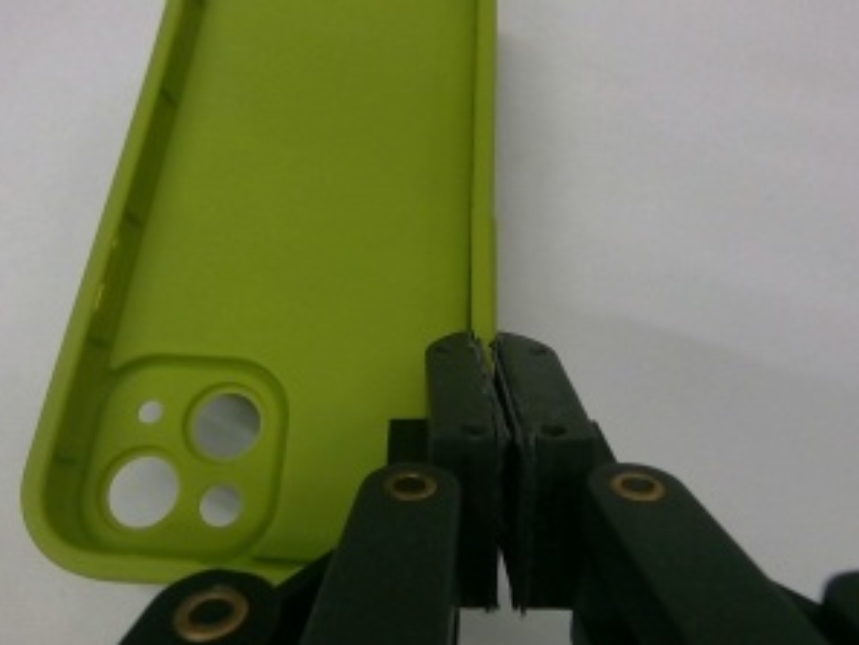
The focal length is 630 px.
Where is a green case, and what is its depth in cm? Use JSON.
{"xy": [293, 253], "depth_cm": 12.0}
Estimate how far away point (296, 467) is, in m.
0.102
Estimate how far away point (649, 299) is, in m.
0.143
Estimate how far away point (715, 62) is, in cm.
16.1
